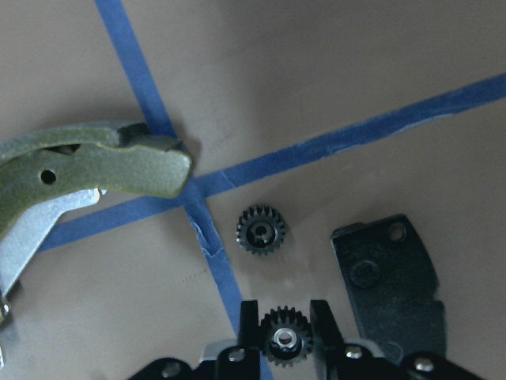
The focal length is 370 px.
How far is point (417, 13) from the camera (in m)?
0.148
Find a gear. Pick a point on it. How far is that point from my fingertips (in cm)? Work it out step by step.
Where the fingertips would meet: at (283, 323), depth ≈ 16.0 cm
Gear: at (261, 231), depth ≈ 16.6 cm
Ahead = object depth − fingertip depth = 16.6 − 16.0 = 0.6 cm
Right of the fingertips ≈ -1.0 cm
Down from the fingertips ≈ -3.9 cm
Distance = √(ahead² + right² + down²) = √(0.6² + (-1.0)² + (-3.9)²) = 4.1 cm
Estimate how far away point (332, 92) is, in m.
0.155
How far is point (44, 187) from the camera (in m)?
0.148
